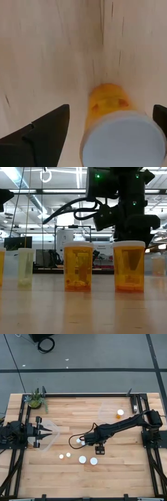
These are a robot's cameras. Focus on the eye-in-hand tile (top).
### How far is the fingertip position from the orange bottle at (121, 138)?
Roughly 1.2 inches.

